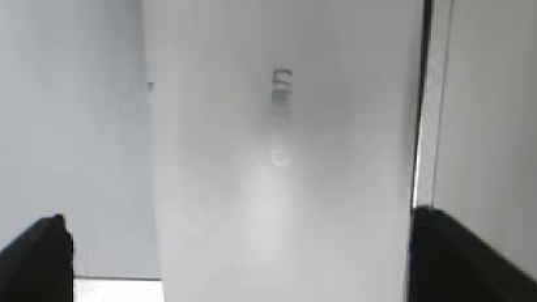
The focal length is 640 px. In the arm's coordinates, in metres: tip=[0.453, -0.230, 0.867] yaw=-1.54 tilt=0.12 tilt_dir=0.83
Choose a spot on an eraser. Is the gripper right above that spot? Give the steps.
Eraser: at (280, 93)
Where the gripper would land: (249, 152)
Gap right in the picture ≈ 0.007 m
Gap up in the picture ≈ 0.015 m
Picture right, in the arm's axes = (cos(yaw), sin(yaw)) = (cos(-1.54), sin(-1.54)) = (0.031, -1.000)
Picture up, in the arm's axes = (-sin(yaw), cos(yaw)) = (1.000, 0.031)
Move = gap right · picture right + gap up · picture up = 0.007 · (0.031, -1.000) + 0.015 · (1.000, 0.031) = (0.015, -0.007) m
Target = tip + move = (0.453, -0.230) + (0.015, -0.007) = (0.468, -0.237) m
Length of the move = √(0.015² + (-0.007)²) = 0.017 m
Lined up (within 0.02 m)? 0.017 < 0.02, so yes
